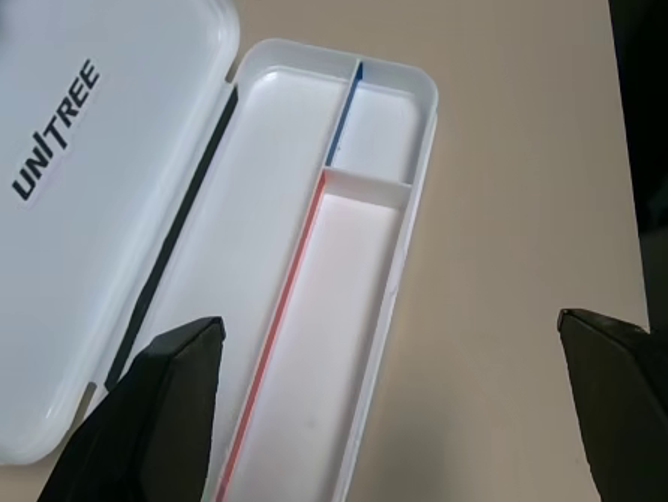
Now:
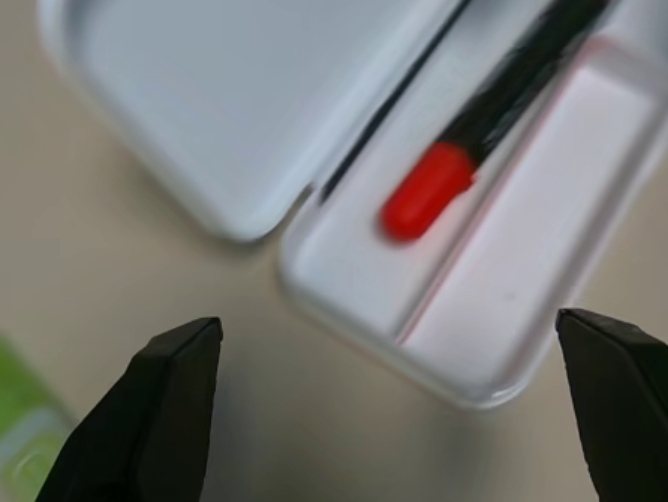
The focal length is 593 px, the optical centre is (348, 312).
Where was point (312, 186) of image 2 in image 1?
[94, 381]
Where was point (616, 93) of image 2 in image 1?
[358, 210]
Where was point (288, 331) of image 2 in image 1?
out of view
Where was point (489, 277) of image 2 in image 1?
[287, 411]
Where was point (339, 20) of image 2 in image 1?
[81, 223]
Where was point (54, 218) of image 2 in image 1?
out of view
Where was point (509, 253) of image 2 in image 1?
[300, 383]
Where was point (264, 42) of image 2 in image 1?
[4, 272]
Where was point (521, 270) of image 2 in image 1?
[315, 395]
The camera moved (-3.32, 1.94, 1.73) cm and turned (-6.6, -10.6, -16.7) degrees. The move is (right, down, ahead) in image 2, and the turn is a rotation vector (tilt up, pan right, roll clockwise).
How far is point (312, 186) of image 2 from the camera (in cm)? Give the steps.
Match in image 1: (94, 381)
Lens distortion: small
Corrected for the turn = (94, 381) rotated by (6.6, 10.6, 16.7) degrees = (216, 255)
Shift in x = 216 - 312 = -96 px
Pixels from centre = 216 - 348 = -132 px
Depth = (focal length × move right - pixels from centre × move ahead) / shift = (593 × (-3.32) - (-132) × 1.73) / (-96) = (-1968.76 - (-228.36)) / (-96) = -1740.4 / (-96) = 18.1 cm
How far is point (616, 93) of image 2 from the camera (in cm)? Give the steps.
Match in image 1: (358, 210)
Lens distortion: small
Corrected for the turn = (358, 210) rotated by (6.6, 10.6, 16.7) degrees = (511, 159)
Shift in x = 511 - 616 = -105 px
Pixels from centre = 511 - 348 = 163 px
Depth = (focal length × move right - pixels from centre × move ahead) / shift = (593 × (-3.32) - 163 × 1.73) / (-105) = (-1968.76 - 281.99) / (-105) = -2250.75 / (-105) = 21.4 cm
